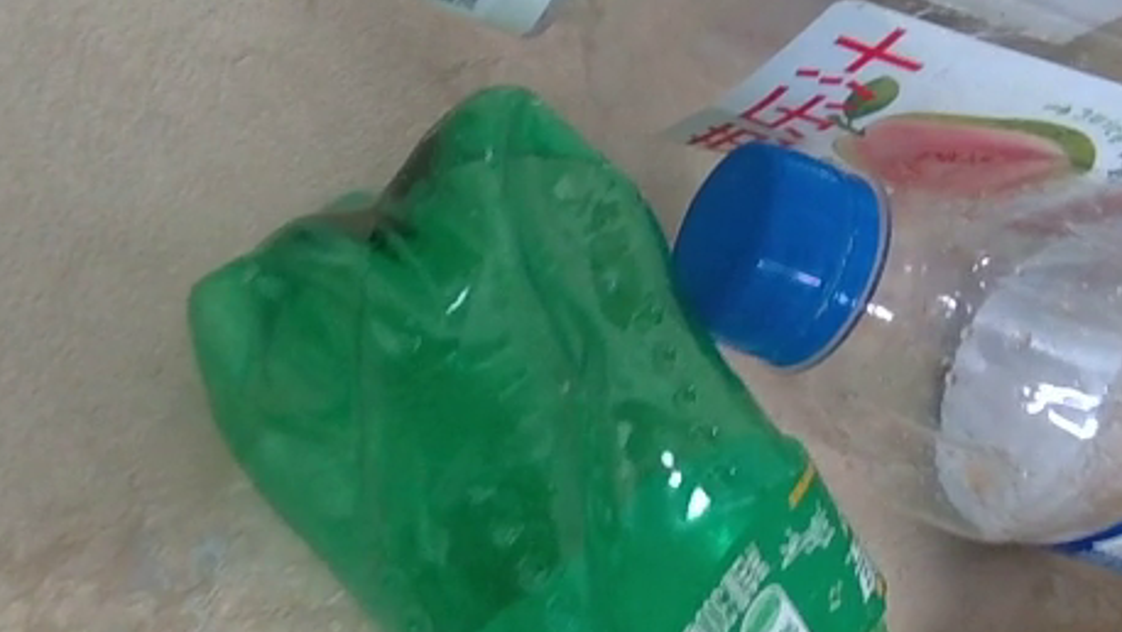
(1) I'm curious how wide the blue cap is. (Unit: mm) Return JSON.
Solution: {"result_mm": 30}
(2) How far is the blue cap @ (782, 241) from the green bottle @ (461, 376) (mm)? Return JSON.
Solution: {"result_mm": 51}
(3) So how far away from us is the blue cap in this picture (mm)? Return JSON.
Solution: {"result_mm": 130}
